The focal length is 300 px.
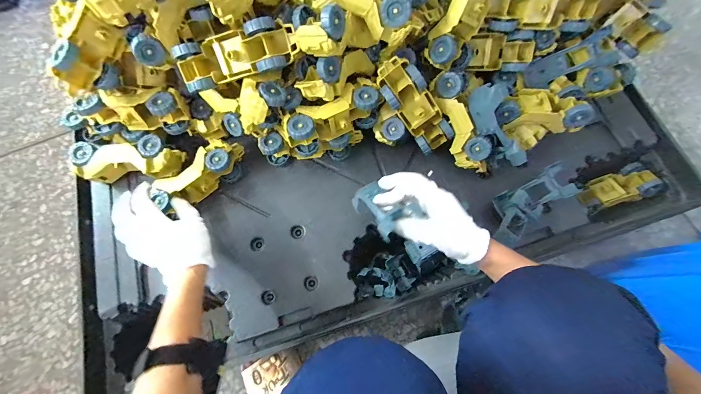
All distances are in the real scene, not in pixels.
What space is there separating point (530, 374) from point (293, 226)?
1.228 ft

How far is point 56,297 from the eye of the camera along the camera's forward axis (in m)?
0.607

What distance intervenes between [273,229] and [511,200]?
1.317ft

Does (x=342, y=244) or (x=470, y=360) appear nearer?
(x=470, y=360)

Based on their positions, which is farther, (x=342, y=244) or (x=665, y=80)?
(x=665, y=80)

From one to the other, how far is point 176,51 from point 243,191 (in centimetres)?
23.3

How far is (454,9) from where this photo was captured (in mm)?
421

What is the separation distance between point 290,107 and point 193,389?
1.250 feet

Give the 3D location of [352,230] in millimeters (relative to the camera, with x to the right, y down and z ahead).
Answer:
(4, 58, 508)

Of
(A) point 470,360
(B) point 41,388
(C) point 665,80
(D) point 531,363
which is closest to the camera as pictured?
(D) point 531,363

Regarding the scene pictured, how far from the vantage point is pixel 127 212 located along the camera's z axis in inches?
15.47

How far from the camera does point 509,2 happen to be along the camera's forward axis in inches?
17.82

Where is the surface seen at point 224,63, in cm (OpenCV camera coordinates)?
(-17.5, -18.5, 41.0)

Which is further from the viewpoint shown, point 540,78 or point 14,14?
point 14,14

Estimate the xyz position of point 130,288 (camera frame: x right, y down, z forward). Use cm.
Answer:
(-36.1, 14.9, 48.5)

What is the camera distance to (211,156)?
48.7 cm

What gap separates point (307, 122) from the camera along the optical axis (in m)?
0.441

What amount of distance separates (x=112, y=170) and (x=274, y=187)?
0.886ft

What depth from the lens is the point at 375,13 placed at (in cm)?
39.0

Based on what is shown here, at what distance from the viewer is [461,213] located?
14.65 inches

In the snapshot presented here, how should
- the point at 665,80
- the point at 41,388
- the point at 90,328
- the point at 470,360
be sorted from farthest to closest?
the point at 665,80 → the point at 41,388 → the point at 90,328 → the point at 470,360

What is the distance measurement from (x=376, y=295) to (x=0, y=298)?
2.521 ft

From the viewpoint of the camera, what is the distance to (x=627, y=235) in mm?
587
